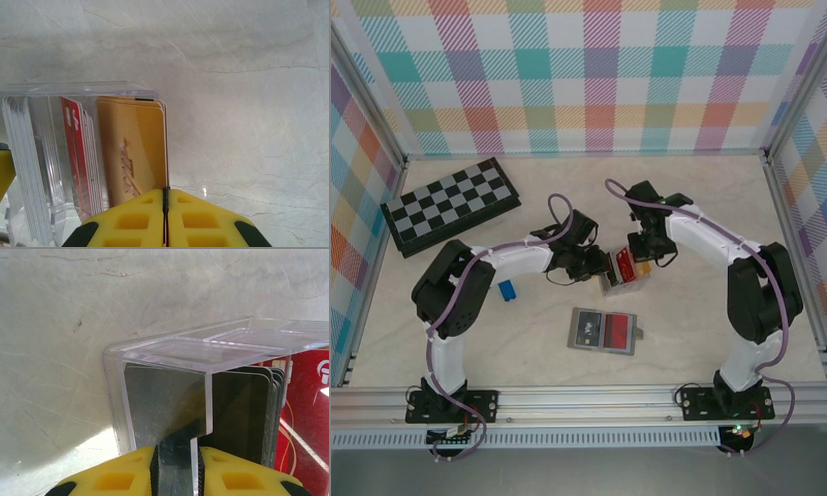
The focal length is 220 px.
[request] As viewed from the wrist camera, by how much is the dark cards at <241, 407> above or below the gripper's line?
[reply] up 2.8cm
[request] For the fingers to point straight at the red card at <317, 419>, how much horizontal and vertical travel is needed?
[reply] right 6.3cm, up 1.1cm
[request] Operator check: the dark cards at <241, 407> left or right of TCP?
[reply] right
